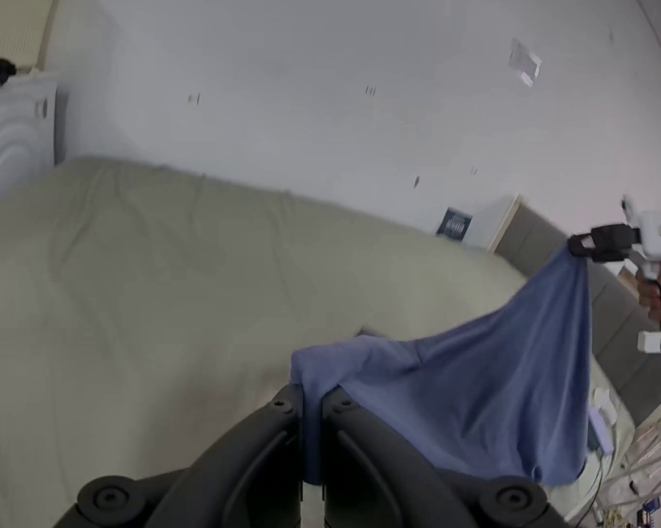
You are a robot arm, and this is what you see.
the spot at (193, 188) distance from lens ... 83 cm.
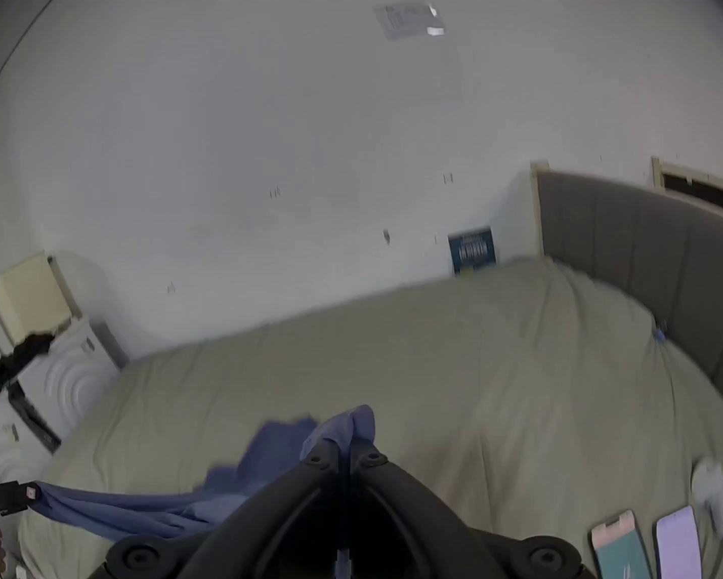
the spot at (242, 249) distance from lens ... 109 cm.
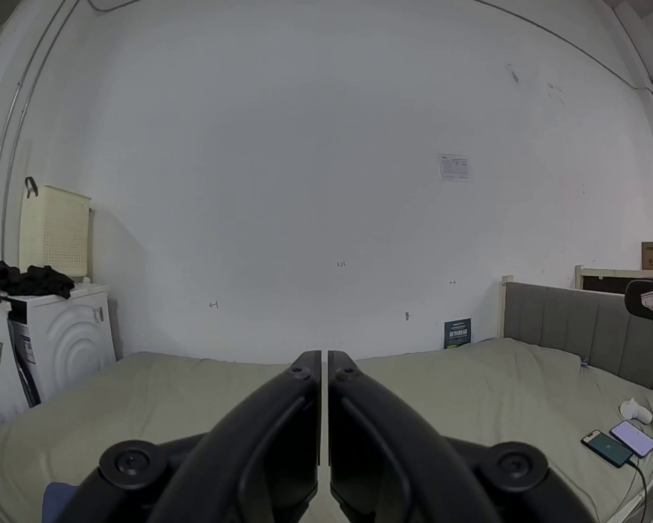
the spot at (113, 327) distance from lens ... 125 cm.
